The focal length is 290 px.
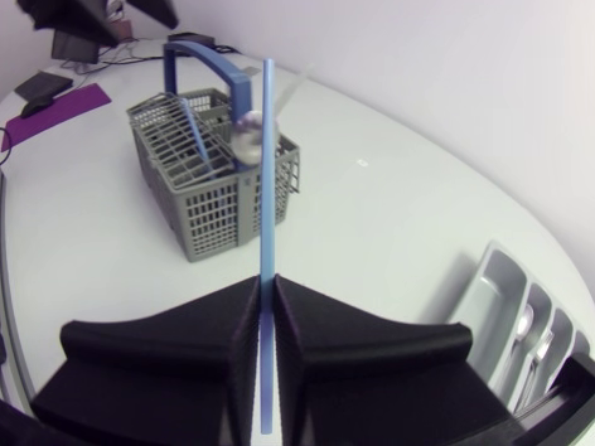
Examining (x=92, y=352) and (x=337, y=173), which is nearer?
(x=92, y=352)

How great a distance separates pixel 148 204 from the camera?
1.242ft

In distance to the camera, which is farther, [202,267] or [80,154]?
[80,154]

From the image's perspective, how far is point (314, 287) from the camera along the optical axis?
1.087 ft

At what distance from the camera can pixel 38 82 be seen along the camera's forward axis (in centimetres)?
66.9

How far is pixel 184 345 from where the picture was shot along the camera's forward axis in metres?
0.041

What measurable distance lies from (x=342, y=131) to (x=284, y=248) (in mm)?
353

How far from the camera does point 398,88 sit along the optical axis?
2.173ft

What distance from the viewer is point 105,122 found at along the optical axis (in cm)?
52.5

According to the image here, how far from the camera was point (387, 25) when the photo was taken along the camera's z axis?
57.8 centimetres

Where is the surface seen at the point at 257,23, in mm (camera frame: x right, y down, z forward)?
(-128, -719, 844)

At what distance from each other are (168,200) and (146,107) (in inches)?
6.80

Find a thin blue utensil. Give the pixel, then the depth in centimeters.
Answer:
[266, 171], 11.0 centimeters

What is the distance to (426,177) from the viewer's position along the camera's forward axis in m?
0.532

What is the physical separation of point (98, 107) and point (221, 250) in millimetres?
591

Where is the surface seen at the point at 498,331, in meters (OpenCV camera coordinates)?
(0.263, 0.143, 0.284)

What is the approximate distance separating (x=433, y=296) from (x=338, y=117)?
1.556 ft

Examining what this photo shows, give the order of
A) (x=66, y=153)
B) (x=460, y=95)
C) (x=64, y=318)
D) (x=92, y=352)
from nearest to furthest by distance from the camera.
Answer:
(x=92, y=352) → (x=64, y=318) → (x=66, y=153) → (x=460, y=95)

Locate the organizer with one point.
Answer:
(509,309)
